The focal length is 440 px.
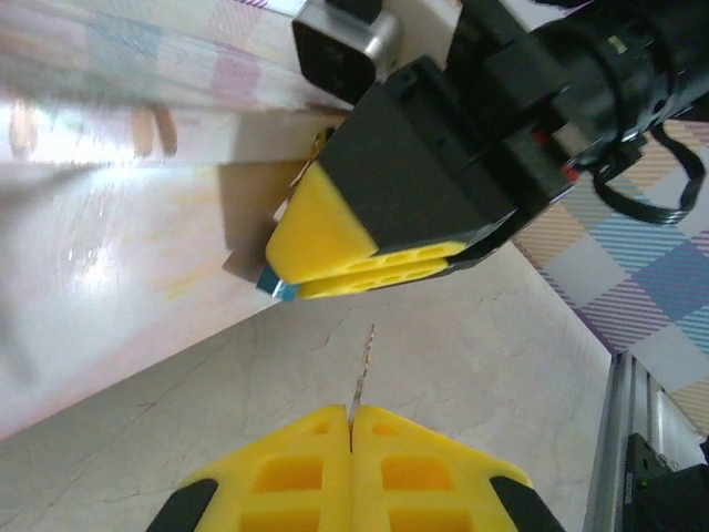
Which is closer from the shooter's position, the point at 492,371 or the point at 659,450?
the point at 492,371

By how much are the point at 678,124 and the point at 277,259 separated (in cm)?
65.6

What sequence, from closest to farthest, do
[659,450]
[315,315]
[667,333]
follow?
[315,315] → [659,450] → [667,333]

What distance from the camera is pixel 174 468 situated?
0.646 feet

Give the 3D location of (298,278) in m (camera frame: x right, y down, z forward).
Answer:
(-0.017, 0.004, 0.146)

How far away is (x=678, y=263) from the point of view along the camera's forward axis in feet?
1.999

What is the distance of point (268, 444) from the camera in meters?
0.074

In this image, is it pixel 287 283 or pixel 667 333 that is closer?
pixel 287 283

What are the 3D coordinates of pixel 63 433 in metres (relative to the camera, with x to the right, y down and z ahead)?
(-0.119, 0.070, 0.180)

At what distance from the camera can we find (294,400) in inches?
10.13

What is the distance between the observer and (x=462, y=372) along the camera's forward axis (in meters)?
0.373

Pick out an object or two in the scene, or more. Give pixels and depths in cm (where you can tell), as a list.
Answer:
- key (365, 365)
- padlock (273, 289): 15.5 cm

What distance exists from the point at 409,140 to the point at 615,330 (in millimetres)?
683

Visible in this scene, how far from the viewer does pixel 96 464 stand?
180mm

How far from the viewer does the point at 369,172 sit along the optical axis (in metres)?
0.133

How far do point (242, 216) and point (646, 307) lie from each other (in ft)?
2.279

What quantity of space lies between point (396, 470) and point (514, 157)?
9.4cm

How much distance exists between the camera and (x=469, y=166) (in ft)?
0.443
